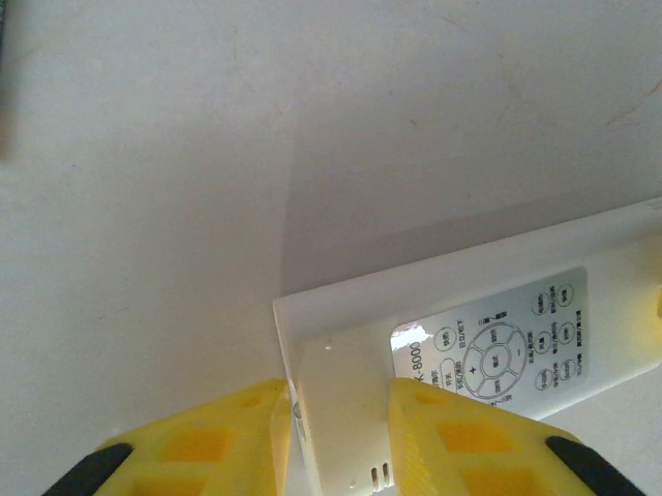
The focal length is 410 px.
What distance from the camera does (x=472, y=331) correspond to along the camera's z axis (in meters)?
0.097

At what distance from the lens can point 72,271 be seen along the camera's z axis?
0.084 m

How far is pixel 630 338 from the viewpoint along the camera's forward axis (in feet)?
0.386

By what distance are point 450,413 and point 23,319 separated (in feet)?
0.282

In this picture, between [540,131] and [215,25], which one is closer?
[215,25]

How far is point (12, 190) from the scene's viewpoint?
0.255ft

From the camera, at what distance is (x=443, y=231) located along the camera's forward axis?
0.366 ft

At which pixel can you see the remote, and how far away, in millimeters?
(486,303), 97 millimeters

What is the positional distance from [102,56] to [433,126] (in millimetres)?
76

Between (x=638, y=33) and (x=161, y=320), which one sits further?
(x=638, y=33)

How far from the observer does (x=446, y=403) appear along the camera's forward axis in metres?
0.076

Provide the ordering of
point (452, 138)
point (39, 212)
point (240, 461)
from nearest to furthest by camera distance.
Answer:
point (240, 461) → point (39, 212) → point (452, 138)

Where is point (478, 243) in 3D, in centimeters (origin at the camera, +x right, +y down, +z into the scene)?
(4.2, -0.1, 11.6)

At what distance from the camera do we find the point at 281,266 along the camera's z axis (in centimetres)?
9.8

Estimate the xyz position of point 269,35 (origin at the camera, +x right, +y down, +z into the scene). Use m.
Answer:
(-0.014, -0.046, 0.088)

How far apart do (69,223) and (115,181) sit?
0.041ft

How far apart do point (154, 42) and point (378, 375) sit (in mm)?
86

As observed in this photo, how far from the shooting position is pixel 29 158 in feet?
0.255
